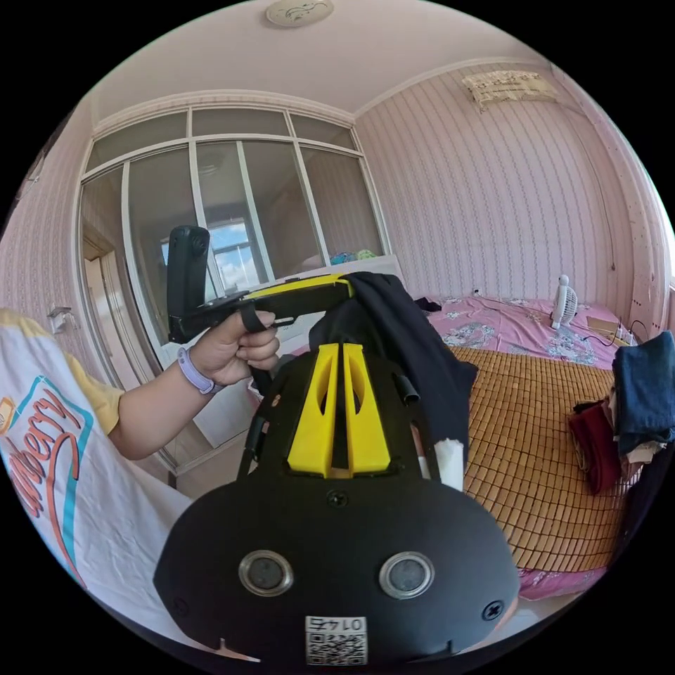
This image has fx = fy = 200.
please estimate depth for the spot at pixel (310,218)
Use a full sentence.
Relative to the camera, the spot at pixel (310,218) sits at a depth of 237.5 cm.
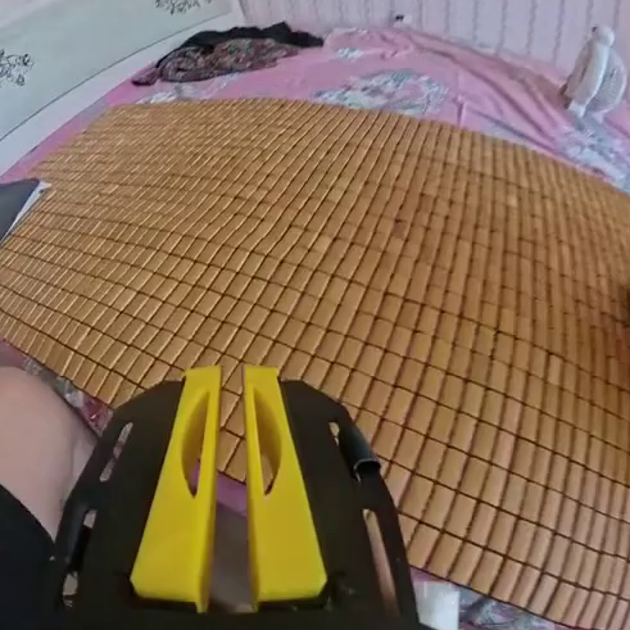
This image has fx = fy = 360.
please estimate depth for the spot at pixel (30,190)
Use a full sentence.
Relative to the camera, the spot at pixel (30,190) sits at a depth of 98.3 cm.
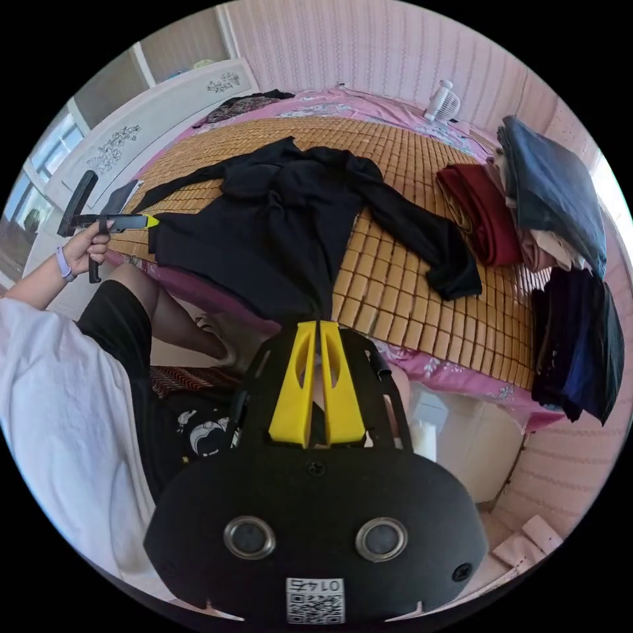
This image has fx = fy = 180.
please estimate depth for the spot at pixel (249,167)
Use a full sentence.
Relative to the camera, the spot at pixel (249,167) sits at a depth of 51.4 cm.
